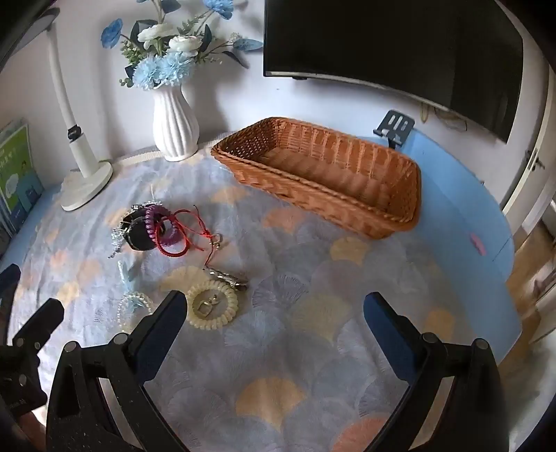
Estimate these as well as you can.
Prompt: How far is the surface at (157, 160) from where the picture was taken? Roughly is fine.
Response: ~39 cm

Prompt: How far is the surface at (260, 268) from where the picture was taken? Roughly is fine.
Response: ~23 cm

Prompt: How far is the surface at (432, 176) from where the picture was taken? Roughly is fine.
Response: ~37 cm

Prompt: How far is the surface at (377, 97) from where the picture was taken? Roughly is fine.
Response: ~42 cm

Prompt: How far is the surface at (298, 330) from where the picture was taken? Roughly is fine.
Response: ~18 cm

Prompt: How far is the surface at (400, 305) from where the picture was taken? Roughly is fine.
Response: ~20 cm

